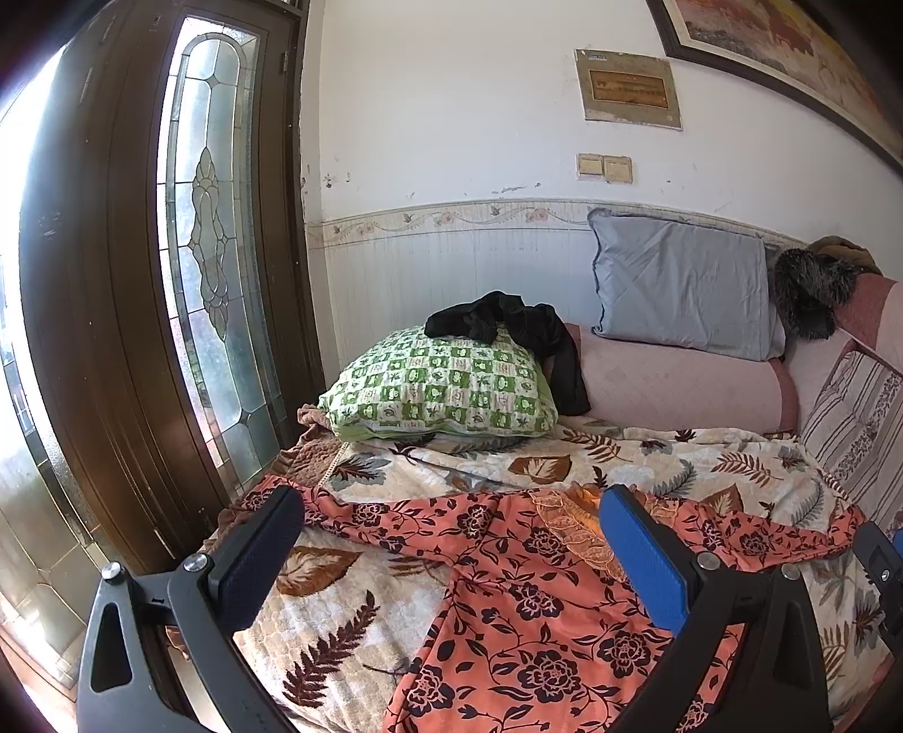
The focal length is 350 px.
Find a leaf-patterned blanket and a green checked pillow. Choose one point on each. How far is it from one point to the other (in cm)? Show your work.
Leaf-patterned blanket: at (349, 612), depth ≈ 37.8 cm
Green checked pillow: at (412, 385), depth ≈ 72.1 cm
Offset across the image ≈ 31.0 cm
Depth offset = 72.1 - 37.8 = 34.3 cm
Straight-line distance = √(offset across the image² + depth offset²) = √(31.0² + 34.3²) = 46.2 cm
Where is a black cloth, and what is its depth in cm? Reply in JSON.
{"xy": [534, 327], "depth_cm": 81.7}
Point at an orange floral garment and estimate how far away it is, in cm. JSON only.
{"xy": [537, 640], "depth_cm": 33.0}
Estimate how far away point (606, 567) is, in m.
0.427
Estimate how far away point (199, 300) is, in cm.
74.7
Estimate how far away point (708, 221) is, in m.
0.735
